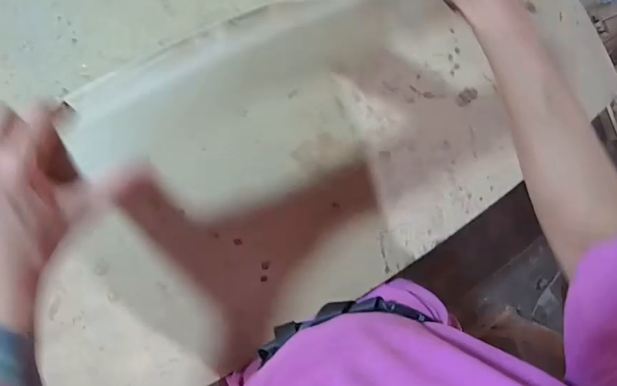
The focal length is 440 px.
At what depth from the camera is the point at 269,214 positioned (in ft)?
1.848

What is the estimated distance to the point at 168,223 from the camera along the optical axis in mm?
537

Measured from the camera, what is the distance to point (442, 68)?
24.13 inches

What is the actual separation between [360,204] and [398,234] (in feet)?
0.229

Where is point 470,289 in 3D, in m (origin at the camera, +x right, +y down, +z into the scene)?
(0.634, 0.377, 1.588)

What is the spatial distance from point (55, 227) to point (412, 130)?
48.7cm

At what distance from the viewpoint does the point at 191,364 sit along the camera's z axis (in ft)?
1.793

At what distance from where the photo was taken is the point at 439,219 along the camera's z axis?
610 mm

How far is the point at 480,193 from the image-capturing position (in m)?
0.624

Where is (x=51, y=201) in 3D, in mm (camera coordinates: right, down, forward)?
(-158, 6, 234)

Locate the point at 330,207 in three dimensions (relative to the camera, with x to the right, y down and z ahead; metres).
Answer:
(0.030, 0.019, 0.579)

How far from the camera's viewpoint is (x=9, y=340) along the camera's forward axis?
8.56 inches

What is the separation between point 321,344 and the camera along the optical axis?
1.384ft

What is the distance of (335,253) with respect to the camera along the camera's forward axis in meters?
0.584

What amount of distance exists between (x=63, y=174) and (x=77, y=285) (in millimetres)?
354
